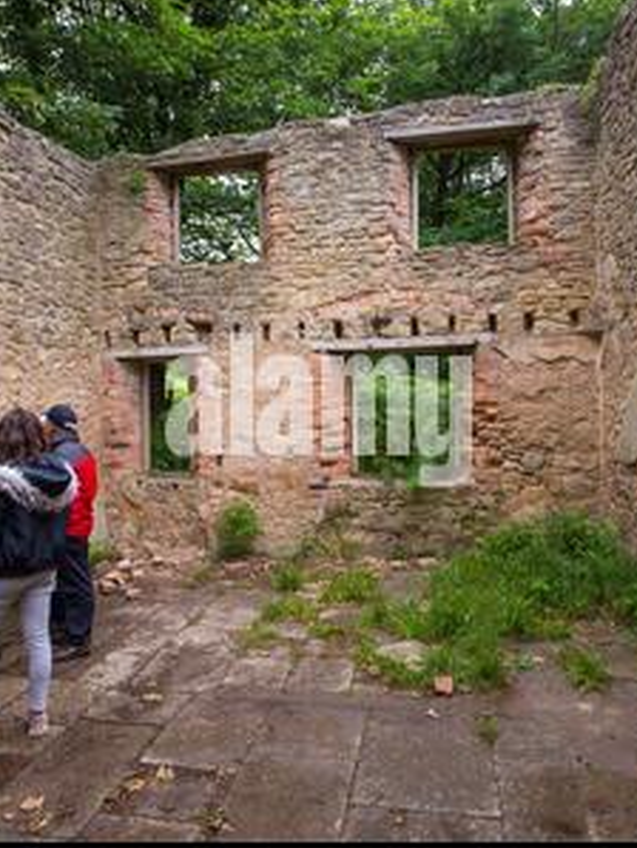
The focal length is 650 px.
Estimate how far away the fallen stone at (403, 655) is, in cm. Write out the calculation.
Edge pixels: (378, 645), (424, 665)
True span ≈ 32.2 cm
Apparent span = sqrt((424 - 378)^2 + (665 - 645)^2) = 50 px
Distance from the camera = focal length * true span / apparent span = 650 * 32.2 / 50 = 418.6 cm
